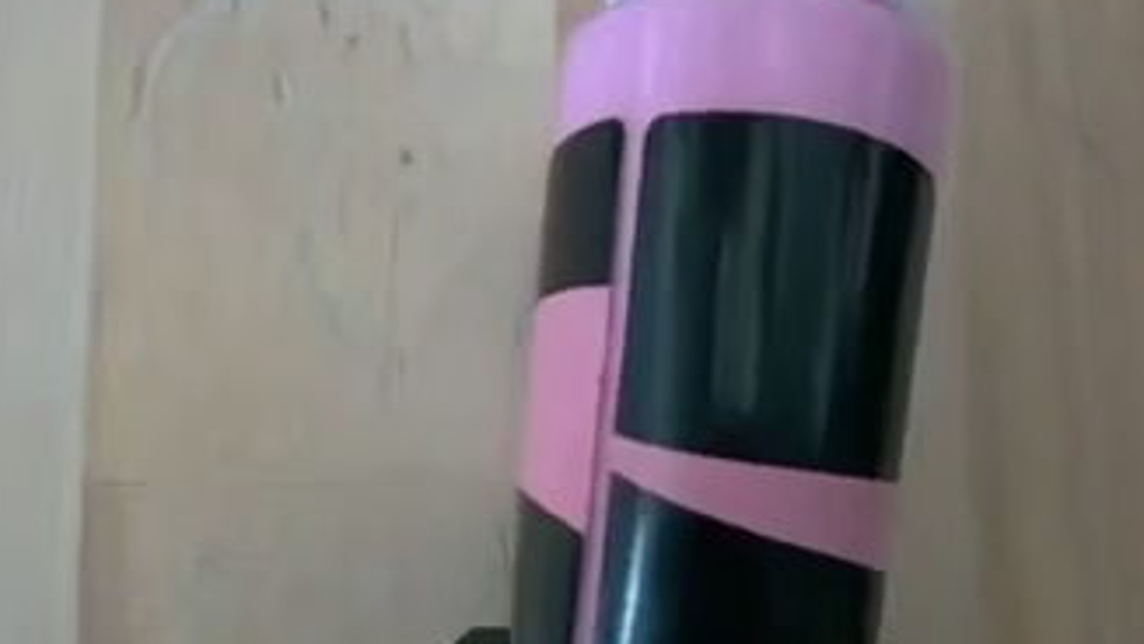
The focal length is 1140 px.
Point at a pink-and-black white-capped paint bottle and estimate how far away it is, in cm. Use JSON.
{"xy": [732, 474], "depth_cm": 8.3}
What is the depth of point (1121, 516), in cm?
11.9
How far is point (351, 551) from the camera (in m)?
0.110
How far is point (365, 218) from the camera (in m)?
0.113
